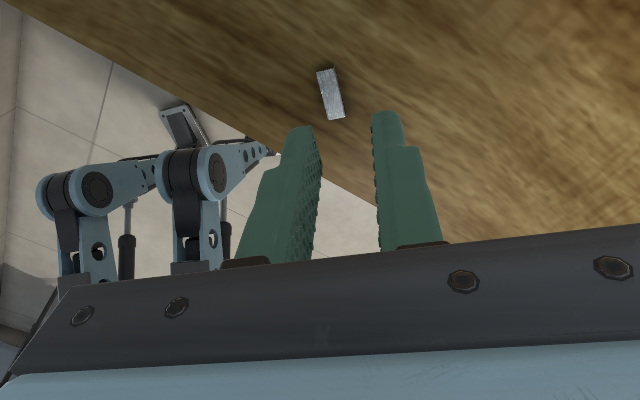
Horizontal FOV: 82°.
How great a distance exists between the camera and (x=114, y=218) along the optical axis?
51.50 inches

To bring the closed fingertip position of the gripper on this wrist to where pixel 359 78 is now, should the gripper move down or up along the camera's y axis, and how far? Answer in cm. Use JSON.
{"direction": "up", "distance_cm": 3.4}

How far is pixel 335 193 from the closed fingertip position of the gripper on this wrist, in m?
1.018

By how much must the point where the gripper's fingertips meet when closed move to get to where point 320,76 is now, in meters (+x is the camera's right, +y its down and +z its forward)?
(-0.010, -0.034, 0.023)

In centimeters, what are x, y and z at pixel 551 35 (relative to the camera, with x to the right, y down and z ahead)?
(10.0, -7.1, 16.0)

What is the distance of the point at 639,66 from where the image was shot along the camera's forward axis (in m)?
0.165

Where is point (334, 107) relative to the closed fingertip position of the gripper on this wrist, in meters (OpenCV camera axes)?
(-0.003, -0.022, 0.032)

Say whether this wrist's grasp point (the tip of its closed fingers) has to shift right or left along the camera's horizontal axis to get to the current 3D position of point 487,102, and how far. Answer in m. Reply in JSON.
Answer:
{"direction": "right", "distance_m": 0.072}

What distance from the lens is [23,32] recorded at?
922mm

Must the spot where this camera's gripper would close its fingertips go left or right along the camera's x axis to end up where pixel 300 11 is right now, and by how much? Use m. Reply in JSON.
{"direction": "left", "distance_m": 0.019}

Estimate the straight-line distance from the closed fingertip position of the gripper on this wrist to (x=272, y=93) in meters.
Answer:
0.057

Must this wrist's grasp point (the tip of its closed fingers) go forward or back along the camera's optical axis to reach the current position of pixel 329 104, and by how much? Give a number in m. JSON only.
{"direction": "forward", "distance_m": 0.031}

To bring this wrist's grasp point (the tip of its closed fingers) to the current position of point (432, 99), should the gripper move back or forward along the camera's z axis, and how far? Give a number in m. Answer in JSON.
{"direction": "forward", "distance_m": 0.031}

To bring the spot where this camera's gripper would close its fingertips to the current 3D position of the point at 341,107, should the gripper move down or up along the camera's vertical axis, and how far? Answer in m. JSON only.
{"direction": "up", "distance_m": 0.022}

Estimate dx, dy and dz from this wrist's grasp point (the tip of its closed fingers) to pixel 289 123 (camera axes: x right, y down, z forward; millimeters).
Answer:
(-27, -16, 45)

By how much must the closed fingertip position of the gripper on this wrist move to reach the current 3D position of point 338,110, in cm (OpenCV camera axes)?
(-0.1, -2.0, 3.3)

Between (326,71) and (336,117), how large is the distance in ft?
0.078

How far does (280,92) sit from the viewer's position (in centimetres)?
18.5
